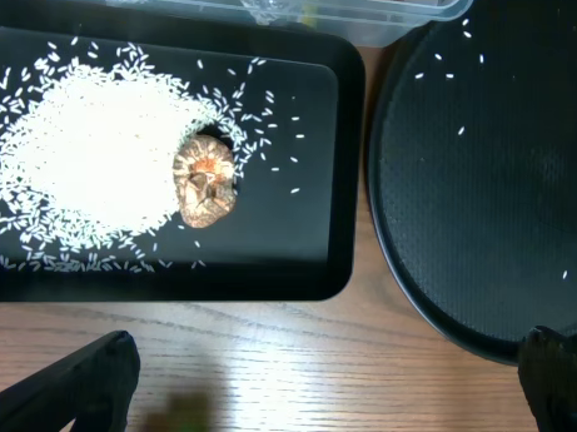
is the shallow black rectangular tray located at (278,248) more right than the gripper fingers
Return a boolean. -> false
How far ahead of the fingertips, along the gripper's axis, is the shallow black rectangular tray? [inches] -> 8.1
